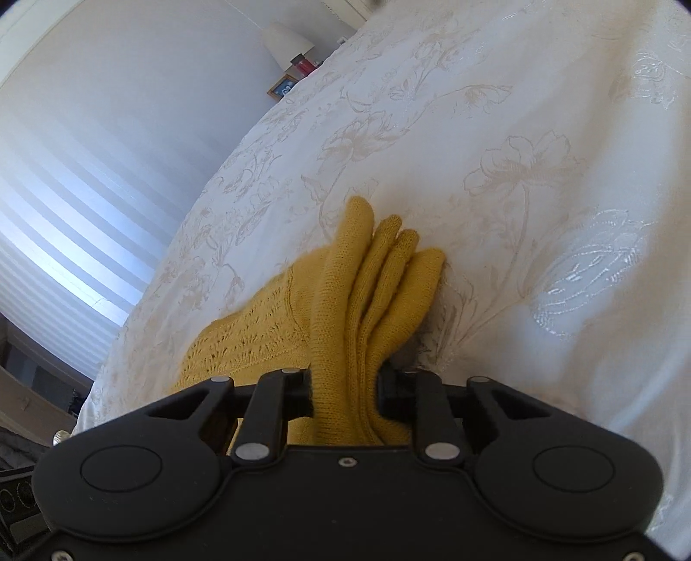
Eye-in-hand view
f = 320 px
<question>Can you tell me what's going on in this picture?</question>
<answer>A black gripper is pinching a bunched-up piece of yellow knitwear over a pale, flower-patterned bedspread, with striped light falling on a wall in the background.</answer>
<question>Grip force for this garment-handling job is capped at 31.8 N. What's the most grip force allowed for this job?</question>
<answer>31.8 N</answer>
<question>Camera distance of the surface at column 227, row 139? (in inches) Number only.</question>
<answer>54.4</answer>
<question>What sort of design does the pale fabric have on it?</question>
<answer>It has a floral pattern of outlined flowers, leaves and stems.</answer>
<question>Camera-wise, the bedside lamp at column 290, row 43 or the spot at column 376, row 268, which is closer?</question>
<answer>spot at column 376, row 268</answer>
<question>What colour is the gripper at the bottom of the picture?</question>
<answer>Black</answer>
